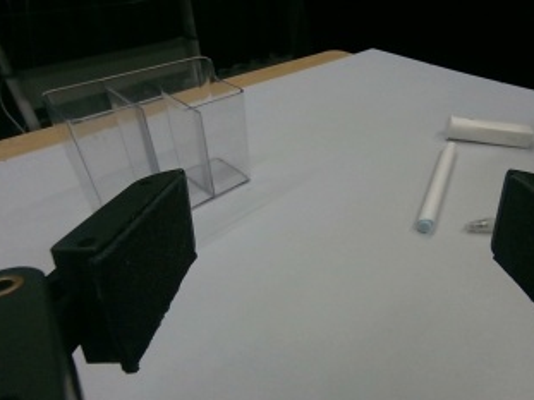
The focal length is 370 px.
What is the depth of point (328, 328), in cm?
22.6
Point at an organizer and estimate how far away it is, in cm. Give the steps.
Location: (150, 121)
Edges: (71, 160), (244, 120)
Span in the image = √((244 - 71)² + (160 - 120)²) = 178 px
Physical span ≈ 12.7 cm
Distance = focal length · physical span / span in the image = 370 · 12.7 / 178 = 26.4 cm
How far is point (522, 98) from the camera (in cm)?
52.3
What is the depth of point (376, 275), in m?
0.261
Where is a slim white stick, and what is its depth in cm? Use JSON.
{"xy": [436, 186], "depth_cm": 33.0}
